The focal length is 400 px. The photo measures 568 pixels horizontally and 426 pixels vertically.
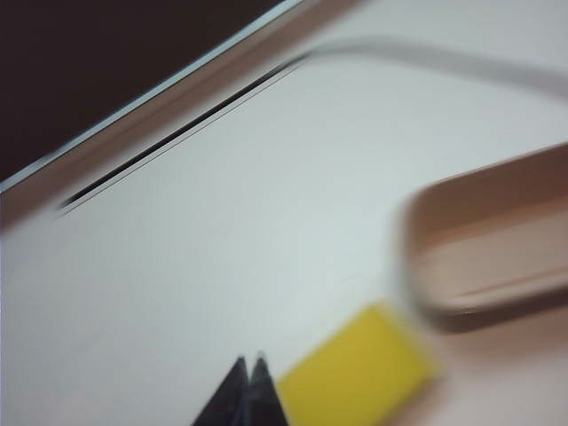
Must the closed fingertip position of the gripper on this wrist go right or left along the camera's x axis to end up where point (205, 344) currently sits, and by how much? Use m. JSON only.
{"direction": "left", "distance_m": 0.072}

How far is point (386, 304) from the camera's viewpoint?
1.112 ft

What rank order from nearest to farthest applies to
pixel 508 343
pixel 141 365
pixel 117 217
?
pixel 508 343 → pixel 141 365 → pixel 117 217

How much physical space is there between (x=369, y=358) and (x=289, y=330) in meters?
0.09

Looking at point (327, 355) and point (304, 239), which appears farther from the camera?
point (304, 239)

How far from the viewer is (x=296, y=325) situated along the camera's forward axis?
0.36 m

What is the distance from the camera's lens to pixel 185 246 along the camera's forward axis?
46.2 cm

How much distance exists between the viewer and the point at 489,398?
10.94 inches

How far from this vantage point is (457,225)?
0.34m

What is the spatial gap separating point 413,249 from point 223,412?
0.839 ft

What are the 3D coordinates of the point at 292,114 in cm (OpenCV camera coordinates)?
(0.1, -12.8, 52.1)

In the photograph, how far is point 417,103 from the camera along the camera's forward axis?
44.8 cm

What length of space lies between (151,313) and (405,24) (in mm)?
472

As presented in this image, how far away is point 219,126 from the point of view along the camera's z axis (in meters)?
0.57

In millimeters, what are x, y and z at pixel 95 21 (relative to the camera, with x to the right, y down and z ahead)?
(-274, -269, 565)

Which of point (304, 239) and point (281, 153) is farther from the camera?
point (281, 153)

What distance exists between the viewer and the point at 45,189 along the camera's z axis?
649 mm

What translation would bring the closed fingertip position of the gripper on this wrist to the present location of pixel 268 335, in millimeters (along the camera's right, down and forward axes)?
(-11, 71, 268)

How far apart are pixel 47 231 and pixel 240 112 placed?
325 mm

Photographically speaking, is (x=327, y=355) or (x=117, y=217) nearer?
(x=327, y=355)

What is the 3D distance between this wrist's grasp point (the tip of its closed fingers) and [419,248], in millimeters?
254

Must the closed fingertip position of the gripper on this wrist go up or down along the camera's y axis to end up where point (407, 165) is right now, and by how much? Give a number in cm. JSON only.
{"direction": "up", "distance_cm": 8.7}

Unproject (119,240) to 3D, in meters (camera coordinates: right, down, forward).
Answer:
(-0.217, 0.034, 0.510)

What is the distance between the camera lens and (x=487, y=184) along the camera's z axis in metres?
0.32

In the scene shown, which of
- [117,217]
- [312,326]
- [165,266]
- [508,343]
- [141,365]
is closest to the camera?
[508,343]

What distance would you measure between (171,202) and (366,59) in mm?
312

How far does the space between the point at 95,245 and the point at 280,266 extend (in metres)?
0.27
